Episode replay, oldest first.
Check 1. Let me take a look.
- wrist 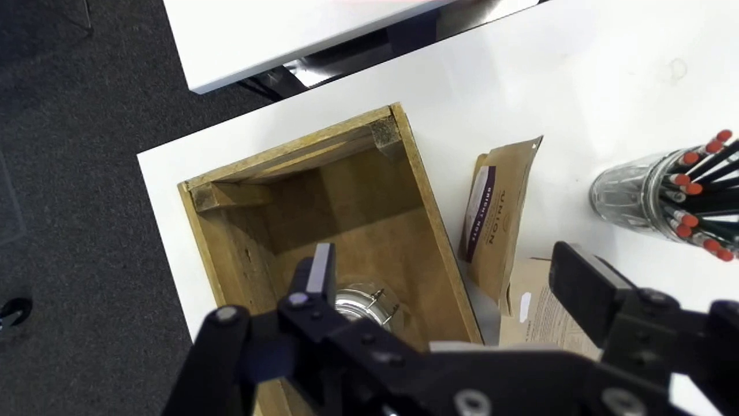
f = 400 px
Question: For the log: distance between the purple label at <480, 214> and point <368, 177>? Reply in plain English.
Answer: About 15 cm.

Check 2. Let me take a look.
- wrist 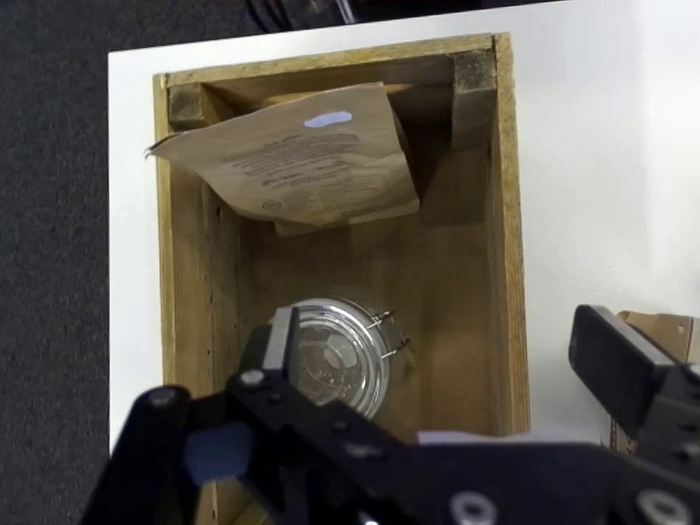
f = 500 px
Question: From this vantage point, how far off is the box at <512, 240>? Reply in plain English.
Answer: Its depth is about 27 cm.

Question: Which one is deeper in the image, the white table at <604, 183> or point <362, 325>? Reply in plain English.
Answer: Probably the white table at <604, 183>.

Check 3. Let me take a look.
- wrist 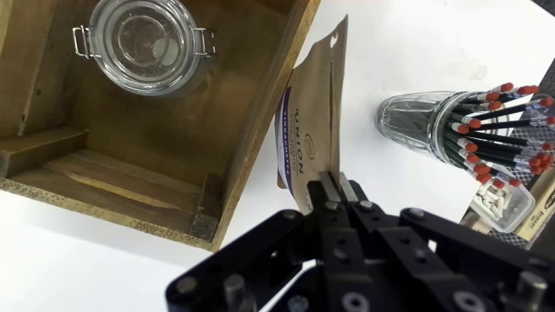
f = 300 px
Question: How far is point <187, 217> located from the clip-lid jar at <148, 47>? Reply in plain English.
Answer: Estimated: 17 cm.

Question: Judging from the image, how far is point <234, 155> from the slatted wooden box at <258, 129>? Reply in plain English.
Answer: That's roughly 13 cm.

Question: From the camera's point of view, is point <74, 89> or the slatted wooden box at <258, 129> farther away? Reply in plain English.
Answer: That's point <74, 89>.

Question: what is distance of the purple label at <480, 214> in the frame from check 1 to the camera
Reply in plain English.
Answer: Around 38 cm.

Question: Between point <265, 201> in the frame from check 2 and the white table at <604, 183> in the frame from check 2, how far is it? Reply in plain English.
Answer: My estimate is 26 cm.

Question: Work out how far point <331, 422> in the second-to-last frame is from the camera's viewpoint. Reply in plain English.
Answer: It's 9 cm away.

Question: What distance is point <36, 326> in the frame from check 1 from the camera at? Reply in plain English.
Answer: It's about 147 cm away.

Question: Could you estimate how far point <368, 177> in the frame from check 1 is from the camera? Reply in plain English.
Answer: Its depth is about 48 cm.

